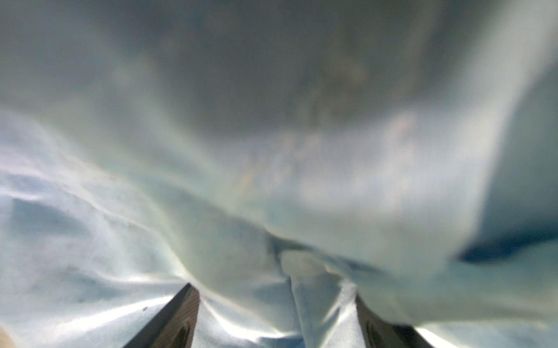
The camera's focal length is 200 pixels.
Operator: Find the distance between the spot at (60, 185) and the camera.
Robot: 3.2 in
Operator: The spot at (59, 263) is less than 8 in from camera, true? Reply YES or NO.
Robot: YES
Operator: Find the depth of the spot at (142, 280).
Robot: 4.0 in
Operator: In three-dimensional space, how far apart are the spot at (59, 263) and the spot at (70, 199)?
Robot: 1.2 in
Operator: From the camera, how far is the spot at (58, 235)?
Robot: 3.4 in
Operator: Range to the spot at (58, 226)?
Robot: 3.4 in
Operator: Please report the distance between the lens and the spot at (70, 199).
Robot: 3.4 in
